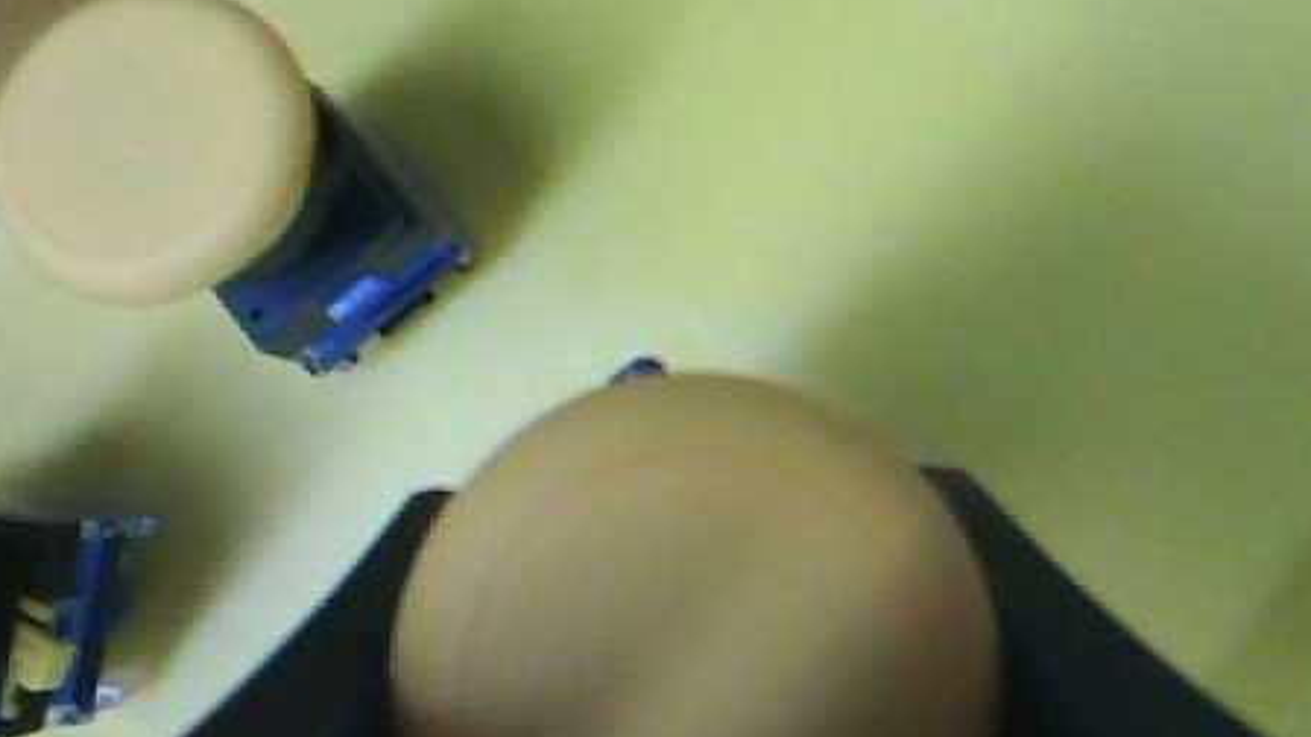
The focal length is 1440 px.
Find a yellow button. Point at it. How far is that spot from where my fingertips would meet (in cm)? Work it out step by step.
Where the fingertips would meet: pixel (712, 595), depth ≈ 11.7 cm
Yellow button: pixel (147, 159), depth ≈ 16.3 cm
Ahead = object depth - fingertip depth = 16.3 - 11.7 = 4.6 cm
Right of the fingertips ≈ -6.2 cm
Down from the fingertips ≈ -3.7 cm
Straight-line distance = √(ahead² + right² + down²) = √(4.6² + (-6.2)² + (-3.7)²) = 8.6 cm
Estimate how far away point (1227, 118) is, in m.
0.225
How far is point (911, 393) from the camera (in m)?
0.222
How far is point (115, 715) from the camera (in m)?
0.225
